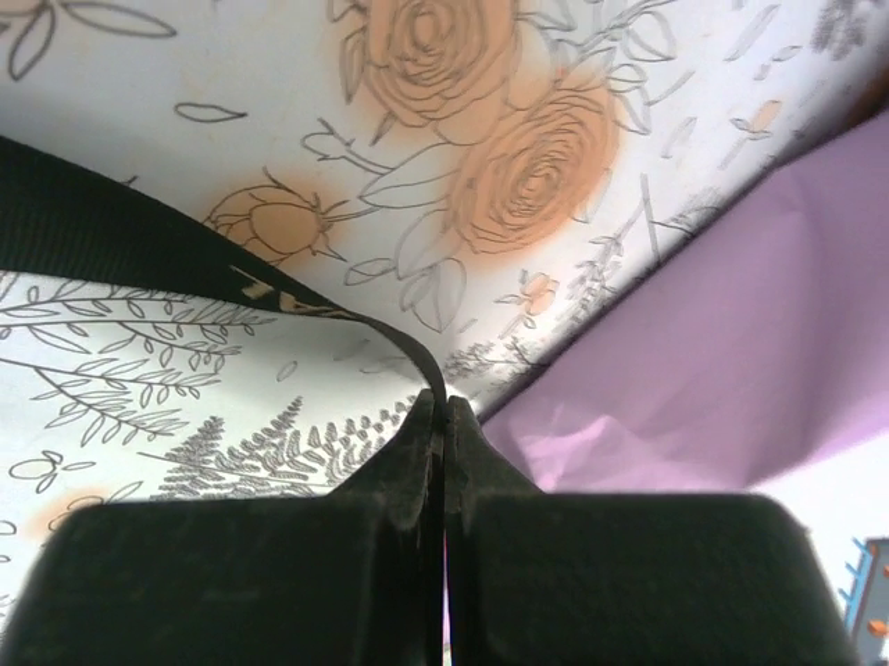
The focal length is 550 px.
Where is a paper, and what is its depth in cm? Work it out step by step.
Location: (723, 333)
Opposite edges: (674, 258), (838, 451)
Size in the image = sqrt((838 - 674)**2 + (451 - 258)**2) = 253 px
True size ~ 7.1 cm
Distance from the camera = focal length * true size / size in the image = 550 * 7.1 / 253 = 15.4 cm
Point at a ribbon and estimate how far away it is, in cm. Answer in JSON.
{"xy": [167, 236], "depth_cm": 7.9}
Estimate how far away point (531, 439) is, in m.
0.181
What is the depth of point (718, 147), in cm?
14.4
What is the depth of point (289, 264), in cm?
9.6
